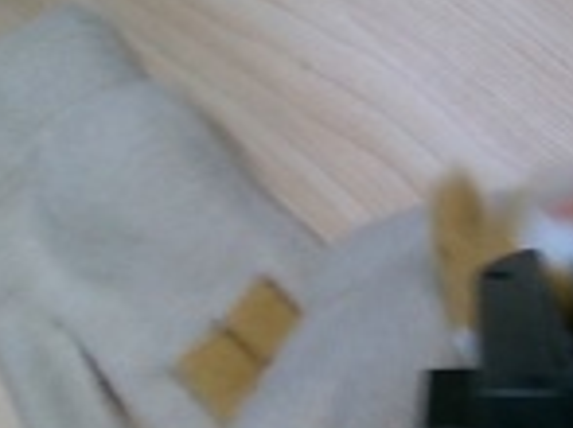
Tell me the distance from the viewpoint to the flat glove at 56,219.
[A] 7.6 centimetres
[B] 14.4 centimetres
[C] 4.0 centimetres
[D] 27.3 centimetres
[D]
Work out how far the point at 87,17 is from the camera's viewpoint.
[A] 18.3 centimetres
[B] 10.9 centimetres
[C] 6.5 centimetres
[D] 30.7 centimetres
[D]
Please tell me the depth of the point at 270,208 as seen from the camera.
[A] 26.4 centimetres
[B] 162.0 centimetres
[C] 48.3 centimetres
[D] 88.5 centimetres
[A]
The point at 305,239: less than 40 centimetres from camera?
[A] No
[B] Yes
[B]
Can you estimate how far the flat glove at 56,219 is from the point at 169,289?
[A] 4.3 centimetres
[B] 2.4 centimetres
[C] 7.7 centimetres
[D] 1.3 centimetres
[A]
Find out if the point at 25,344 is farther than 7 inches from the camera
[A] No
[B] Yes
[B]
